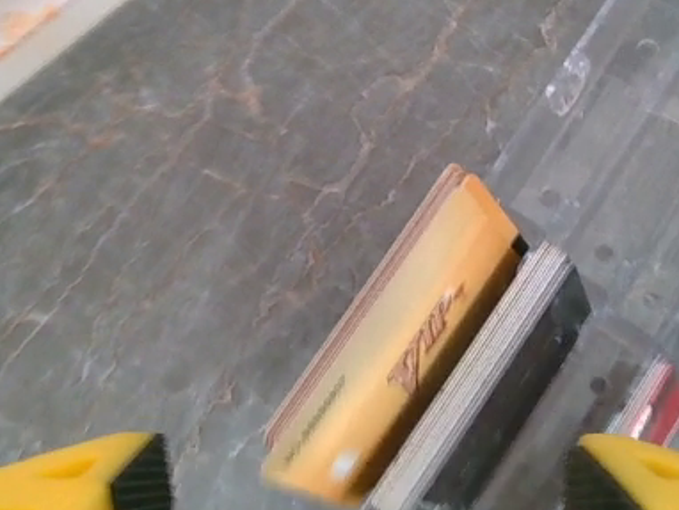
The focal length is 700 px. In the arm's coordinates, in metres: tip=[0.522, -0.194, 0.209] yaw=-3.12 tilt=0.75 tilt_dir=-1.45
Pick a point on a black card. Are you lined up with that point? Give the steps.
Black card: at (509, 375)
Going straight down, the gripper lands at: (404, 444)
Offset right in the image: about 0.028 m
Offset up in the image: about 0.016 m
Image right, in the arm's axes = (cos(yaw), sin(yaw)) = (cos(-3.12), sin(-3.12)) = (-1.000, -0.022)
Image up, in the arm's axes = (-sin(yaw), cos(yaw)) = (0.022, -1.000)
Move = offset right * image right + offset up * image up = 0.028 * (-1.000, -0.022) + 0.016 * (0.022, -1.000) = (-0.028, -0.017) m
New position = tip + move = (0.522, -0.194) + (-0.028, -0.017) = (0.494, -0.211) m
Distance to move = sqrt((-0.028)^2 + (-0.017)^2) = 0.033 m
Lined up (within 0.02 m)? 0.033 >= 0.02, so no
